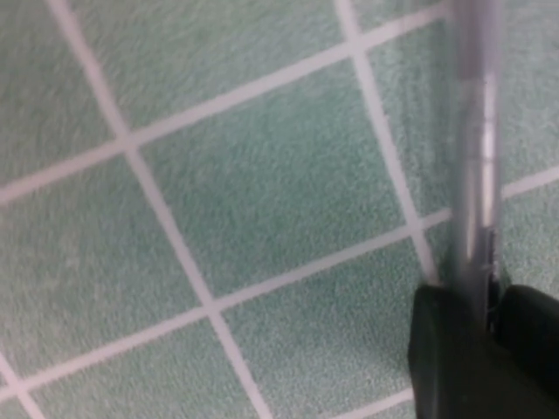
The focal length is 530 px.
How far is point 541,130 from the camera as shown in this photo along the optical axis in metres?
0.103

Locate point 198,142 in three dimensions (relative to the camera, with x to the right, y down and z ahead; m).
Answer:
(-0.014, -0.014, 0.101)

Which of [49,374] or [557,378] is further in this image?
[49,374]

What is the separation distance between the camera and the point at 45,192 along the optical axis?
10.3 cm

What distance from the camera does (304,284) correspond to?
111 millimetres

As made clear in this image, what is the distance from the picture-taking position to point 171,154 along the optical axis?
0.333ft

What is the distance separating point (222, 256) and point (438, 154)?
0.047 metres

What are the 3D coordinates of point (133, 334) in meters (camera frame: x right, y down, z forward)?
(-0.030, 0.025, 0.113)

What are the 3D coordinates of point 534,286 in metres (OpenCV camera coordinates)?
(0.055, 0.015, 0.112)

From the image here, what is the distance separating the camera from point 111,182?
10.3cm

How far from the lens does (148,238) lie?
106 millimetres

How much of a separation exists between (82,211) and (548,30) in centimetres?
9.4

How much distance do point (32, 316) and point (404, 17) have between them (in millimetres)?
94

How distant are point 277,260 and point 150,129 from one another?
3.6cm

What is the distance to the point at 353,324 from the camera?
0.374 feet

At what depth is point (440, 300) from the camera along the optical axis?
0.104 meters

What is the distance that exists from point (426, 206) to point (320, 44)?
38mm

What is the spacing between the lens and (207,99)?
0.324 ft

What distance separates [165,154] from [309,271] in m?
0.038
